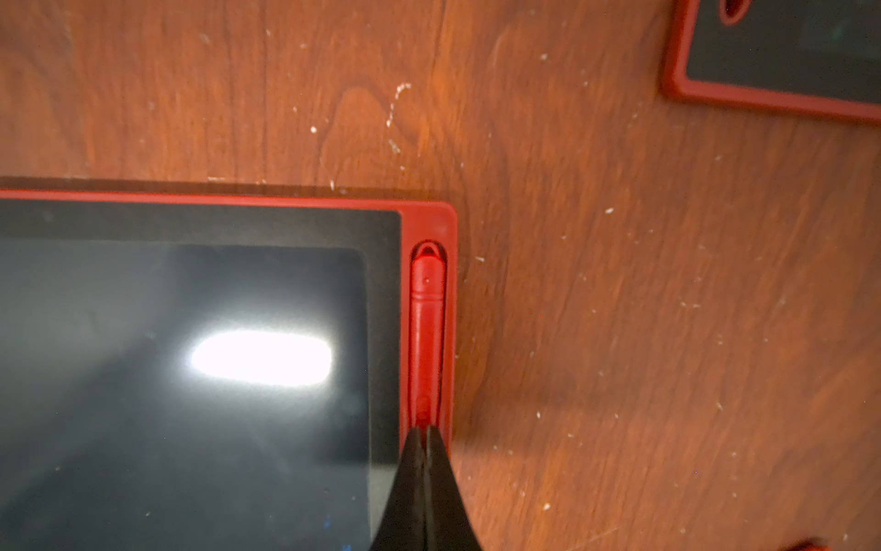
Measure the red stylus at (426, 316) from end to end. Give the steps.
True size: about 5.2 cm
Opposite edges: (425, 426), (428, 241)
Apparent size = sqrt((428 - 425)^2 + (426 - 241)^2) = 185 px
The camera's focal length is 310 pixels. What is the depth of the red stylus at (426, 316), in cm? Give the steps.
Depth = focal length * true size / apparent size = 310 * 5.2 / 185 = 8.7 cm
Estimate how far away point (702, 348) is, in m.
0.098
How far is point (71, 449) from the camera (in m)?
0.094
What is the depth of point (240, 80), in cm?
7.5
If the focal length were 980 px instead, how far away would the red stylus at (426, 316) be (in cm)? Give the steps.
Depth = focal length * true size / apparent size = 980 * 5.2 / 185 = 27.5 cm
